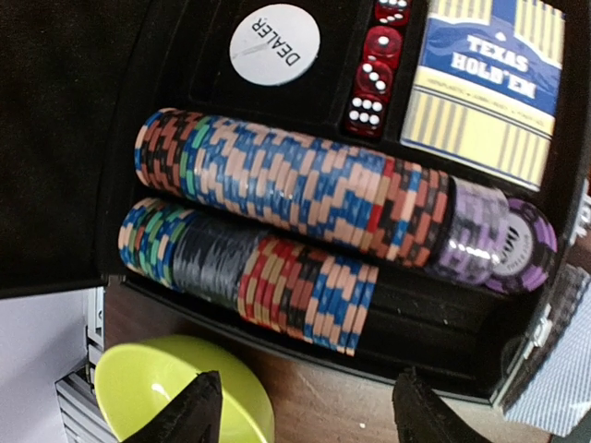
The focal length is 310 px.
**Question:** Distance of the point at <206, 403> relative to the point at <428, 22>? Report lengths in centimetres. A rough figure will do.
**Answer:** About 16 centimetres, straight-line.

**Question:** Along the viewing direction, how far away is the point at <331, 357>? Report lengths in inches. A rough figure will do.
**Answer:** I'd estimate 5 inches.

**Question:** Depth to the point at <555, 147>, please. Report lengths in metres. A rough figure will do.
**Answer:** About 0.10 metres from the camera.

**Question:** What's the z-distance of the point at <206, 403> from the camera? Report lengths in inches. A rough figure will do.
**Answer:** The point at <206, 403> sits about 3 inches away.

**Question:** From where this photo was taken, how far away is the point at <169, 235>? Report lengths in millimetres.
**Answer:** It's about 124 millimetres away.

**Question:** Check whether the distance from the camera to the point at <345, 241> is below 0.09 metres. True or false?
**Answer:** false

